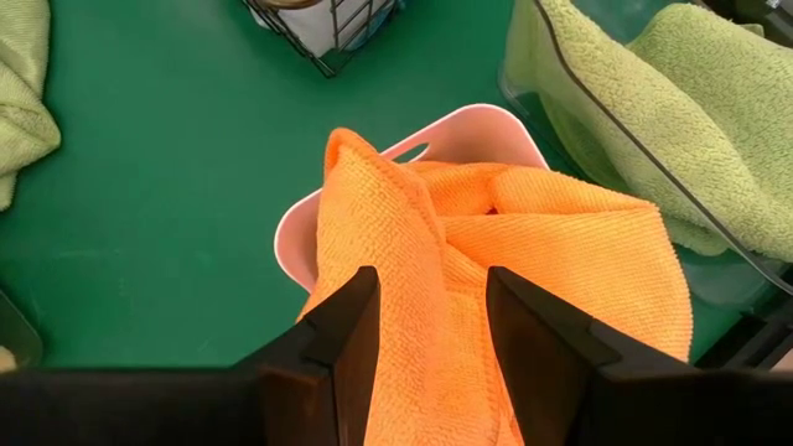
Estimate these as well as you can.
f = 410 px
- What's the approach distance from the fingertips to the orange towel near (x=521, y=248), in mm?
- 61 mm
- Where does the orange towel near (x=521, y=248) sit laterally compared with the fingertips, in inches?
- 1.7 in to the right
